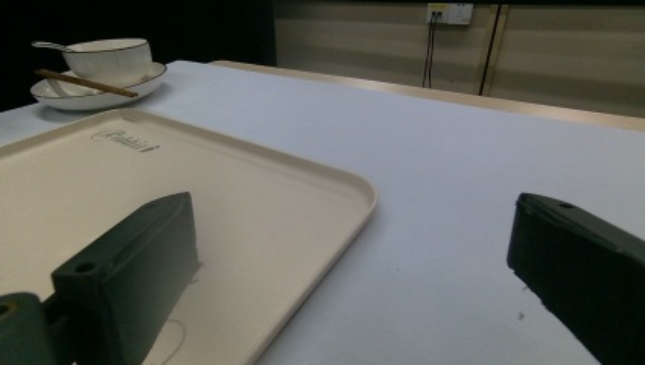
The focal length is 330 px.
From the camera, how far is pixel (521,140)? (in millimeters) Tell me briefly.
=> Along the camera's viewing axis, pixel (521,140) is 336 mm out.
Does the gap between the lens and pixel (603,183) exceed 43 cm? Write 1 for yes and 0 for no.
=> 0
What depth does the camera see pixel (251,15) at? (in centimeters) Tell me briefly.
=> The estimated depth of pixel (251,15) from the camera is 131.2 cm.
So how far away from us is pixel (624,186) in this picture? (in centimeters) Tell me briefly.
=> In this image, the depth of pixel (624,186) is roughly 26.5 cm.
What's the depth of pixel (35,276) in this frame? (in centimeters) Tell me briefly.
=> The camera sees pixel (35,276) at a depth of 20.6 cm.
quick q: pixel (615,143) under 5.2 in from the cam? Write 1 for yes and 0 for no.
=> 0
